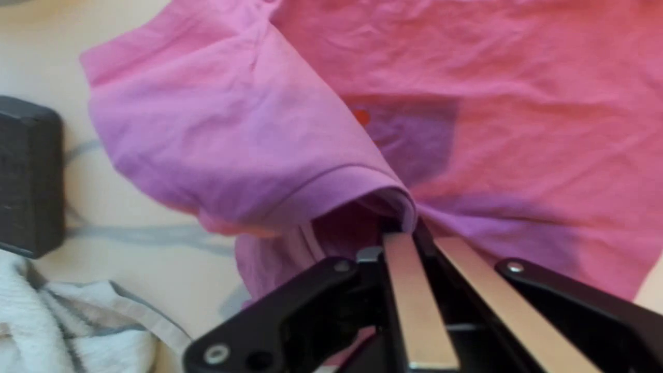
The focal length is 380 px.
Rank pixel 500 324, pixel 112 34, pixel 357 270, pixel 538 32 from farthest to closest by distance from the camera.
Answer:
pixel 112 34
pixel 538 32
pixel 357 270
pixel 500 324

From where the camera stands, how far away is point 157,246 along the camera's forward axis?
1.057 feet

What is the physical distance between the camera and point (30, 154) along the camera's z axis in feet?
0.898

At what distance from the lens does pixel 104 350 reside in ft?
1.108

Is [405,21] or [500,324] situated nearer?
[500,324]

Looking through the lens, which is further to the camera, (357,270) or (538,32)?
(538,32)

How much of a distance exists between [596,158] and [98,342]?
41.9cm

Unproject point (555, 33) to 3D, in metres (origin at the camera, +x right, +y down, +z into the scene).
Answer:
(0.123, -0.086, 0.211)

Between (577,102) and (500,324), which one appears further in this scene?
(577,102)

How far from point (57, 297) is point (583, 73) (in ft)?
1.490

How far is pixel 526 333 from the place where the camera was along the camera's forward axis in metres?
0.082

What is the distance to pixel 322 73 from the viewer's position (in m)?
0.234

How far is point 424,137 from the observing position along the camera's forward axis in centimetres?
23.9

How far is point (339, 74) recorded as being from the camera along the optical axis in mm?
234

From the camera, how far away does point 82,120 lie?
28.5cm

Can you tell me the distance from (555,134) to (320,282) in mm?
192

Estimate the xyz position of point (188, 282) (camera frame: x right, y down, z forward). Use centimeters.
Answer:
(-12.7, 8.2, 33.1)

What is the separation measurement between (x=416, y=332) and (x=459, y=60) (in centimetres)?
18.6

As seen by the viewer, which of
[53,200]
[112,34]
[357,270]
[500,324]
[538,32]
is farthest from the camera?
[53,200]

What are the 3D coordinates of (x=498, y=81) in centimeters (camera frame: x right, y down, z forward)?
(9.7, -6.3, 22.4)

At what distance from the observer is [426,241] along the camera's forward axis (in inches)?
5.70

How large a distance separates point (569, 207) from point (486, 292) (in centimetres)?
17.6

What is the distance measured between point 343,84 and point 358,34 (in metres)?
0.030
